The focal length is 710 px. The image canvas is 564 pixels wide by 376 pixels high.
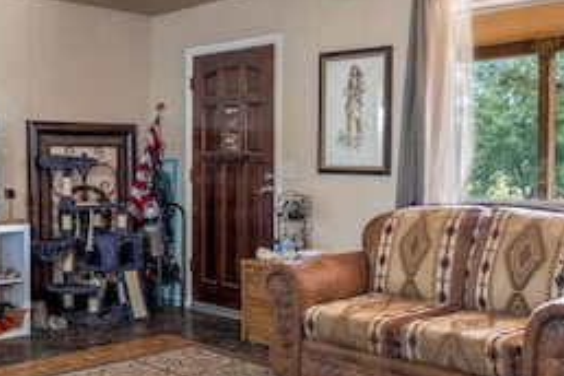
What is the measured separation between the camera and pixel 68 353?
4.46 meters

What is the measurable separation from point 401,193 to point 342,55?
108 cm

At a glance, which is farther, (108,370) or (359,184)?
(359,184)

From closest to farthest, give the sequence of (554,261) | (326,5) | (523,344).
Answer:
(523,344) < (554,261) < (326,5)

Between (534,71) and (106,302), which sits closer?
(534,71)

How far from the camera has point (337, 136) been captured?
4931mm

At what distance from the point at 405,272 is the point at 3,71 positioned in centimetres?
336

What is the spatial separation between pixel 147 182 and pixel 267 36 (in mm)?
1533

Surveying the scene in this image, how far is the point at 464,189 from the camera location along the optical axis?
421 centimetres

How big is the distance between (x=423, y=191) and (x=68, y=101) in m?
2.99

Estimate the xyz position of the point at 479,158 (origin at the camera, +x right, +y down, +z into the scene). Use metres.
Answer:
(1.15, -0.18, 4.33)

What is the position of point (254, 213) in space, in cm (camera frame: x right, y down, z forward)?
(-23, 19, 546)

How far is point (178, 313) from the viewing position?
18.8ft

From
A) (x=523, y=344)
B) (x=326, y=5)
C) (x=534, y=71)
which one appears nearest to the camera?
(x=523, y=344)

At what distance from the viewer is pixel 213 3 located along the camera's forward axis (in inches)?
225

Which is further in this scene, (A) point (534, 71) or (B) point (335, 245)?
(B) point (335, 245)

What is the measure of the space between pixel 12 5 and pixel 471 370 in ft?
13.8

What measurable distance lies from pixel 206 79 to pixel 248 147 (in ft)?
2.43

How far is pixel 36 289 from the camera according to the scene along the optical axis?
17.5ft

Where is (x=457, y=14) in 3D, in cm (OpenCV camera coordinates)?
(99, -100, 419)

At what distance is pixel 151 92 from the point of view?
6277 mm

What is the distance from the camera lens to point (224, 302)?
571 cm

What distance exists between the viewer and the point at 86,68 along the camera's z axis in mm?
5776
